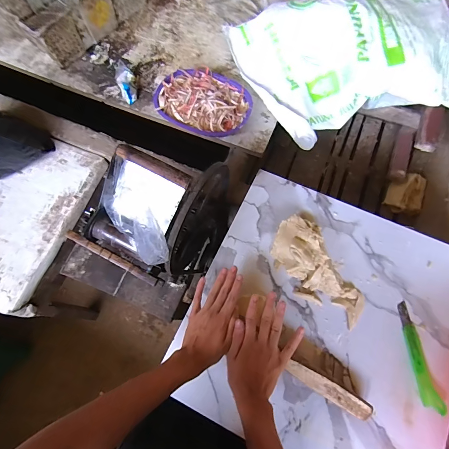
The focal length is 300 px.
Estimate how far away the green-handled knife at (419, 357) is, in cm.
53.4
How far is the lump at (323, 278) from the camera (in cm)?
57.9
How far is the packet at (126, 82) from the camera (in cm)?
99.9
